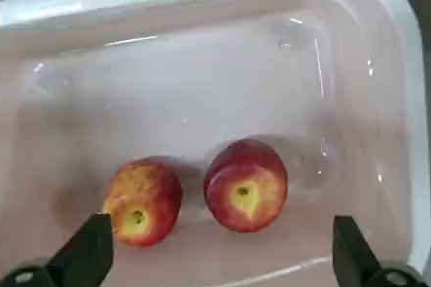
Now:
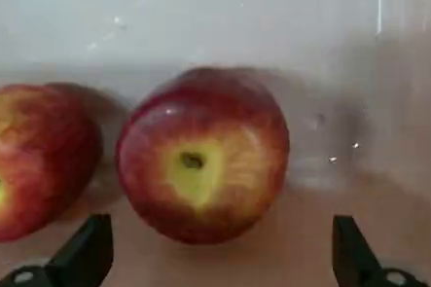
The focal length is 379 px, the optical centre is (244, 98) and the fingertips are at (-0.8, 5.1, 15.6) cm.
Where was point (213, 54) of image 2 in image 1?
[238, 131]
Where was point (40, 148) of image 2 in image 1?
[164, 195]
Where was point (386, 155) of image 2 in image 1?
[338, 174]
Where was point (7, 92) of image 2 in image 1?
[137, 168]
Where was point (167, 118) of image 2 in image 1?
[229, 172]
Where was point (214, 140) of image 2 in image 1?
[252, 180]
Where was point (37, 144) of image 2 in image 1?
[163, 193]
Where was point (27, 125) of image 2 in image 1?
[156, 184]
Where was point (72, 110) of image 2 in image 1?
[170, 172]
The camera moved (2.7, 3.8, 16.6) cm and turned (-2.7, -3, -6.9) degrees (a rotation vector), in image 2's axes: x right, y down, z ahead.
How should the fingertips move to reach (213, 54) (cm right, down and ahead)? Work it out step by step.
In image 1: (238, 131)
Lens distortion: small
Corrected for the turn = (238, 131) rotated by (2.7, 3, 6.9) degrees = (255, 113)
Shift in y = 113 - 54 = 59 px
Pixels from centre = 113 - 98 = 15 px
Depth = (focal length * move down - pixels from centre * move ahead) / shift = (379 * 3.8 - 15 * 16.6) / 59 = (1440.2 - 249) / 59 = 1191.2 / 59 = 20.2 cm
Right of the camera = (x - centre x) * depth / focal length = (213 - 244) * 20.2 / 379 = -1.7 cm
Down from the camera = (y - centre y) * depth / focal length = (54 - 98) * 20.2 / 379 = -2.3 cm
Offset = (right, down, depth) - fingertips = (-1.7, -2.3, 20.2) - (-0.8, 5.1, 15.6) = (-0.9, -7.4, 4.6) cm
Between the fingers? no
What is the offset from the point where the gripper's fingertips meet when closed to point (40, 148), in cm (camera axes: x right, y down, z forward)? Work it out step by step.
In image 1: (164, 195)
Lens distortion: small
Corrected for the turn = (164, 195) rotated by (2.7, 3, 6.9) degrees = (175, 166)
Shift in x = 175 - 40 = 135 px
Pixels from centre = 175 - 244 = -69 px
Depth = (focal length * move right - pixels from centre * move ahead) / shift = (379 * 2.7 - (-69) * 16.6) / 135 = (1023.3 - (-1145.4)) / 135 = 2168.7 / 135 = 16.1 cm
Right of the camera = (x - centre x) * depth / focal length = (40 - 244) * 16.1 / 379 = -8.7 cm
Down from the camera = (y - centre y) * depth / focal length = (148 - 98) * 16.1 / 379 = 2.1 cm
Offset = (right, down, depth) - fingertips = (-8.7, 2.1, 16.1) - (-0.8, 5.1, 15.6) = (-7.9, -3.0, 0.5) cm
Between the fingers? no
